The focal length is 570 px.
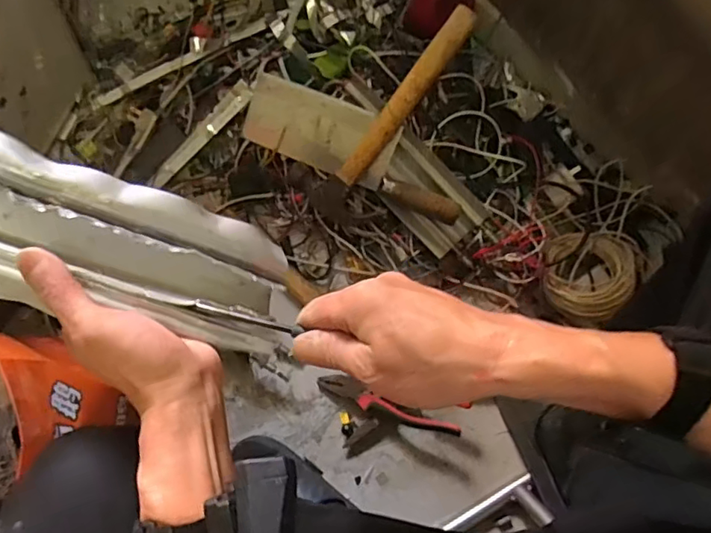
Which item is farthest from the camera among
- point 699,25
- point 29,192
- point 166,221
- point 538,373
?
point 699,25

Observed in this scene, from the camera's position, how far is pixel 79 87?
2.716 ft

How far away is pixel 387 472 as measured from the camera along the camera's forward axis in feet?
2.454

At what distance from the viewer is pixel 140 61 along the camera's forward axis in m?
0.863

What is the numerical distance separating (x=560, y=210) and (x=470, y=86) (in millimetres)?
208

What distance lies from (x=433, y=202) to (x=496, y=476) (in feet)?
1.214

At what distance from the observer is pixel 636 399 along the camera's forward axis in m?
0.294

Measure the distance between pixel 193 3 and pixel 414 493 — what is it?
2.625 ft

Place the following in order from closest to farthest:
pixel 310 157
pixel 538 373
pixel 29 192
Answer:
pixel 538 373
pixel 29 192
pixel 310 157

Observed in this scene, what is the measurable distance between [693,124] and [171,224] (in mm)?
571

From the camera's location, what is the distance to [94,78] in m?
0.842

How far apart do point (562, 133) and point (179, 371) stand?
72.4cm

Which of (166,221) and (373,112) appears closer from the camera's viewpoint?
(166,221)

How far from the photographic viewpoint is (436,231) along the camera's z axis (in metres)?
0.788

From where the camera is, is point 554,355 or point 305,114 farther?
point 305,114

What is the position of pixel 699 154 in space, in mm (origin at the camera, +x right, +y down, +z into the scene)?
(381, -124, 685)

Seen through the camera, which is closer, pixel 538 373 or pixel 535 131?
pixel 538 373

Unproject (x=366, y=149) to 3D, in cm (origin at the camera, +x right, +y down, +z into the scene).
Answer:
(1.2, -15.8, 79.2)

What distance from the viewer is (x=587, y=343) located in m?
0.304

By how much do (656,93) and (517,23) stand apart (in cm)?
22.4

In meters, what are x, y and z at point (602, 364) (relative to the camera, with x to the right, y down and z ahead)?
(0.121, 0.049, 0.293)

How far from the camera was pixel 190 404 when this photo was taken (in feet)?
1.103

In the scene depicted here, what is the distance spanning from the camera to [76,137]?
33.01 inches
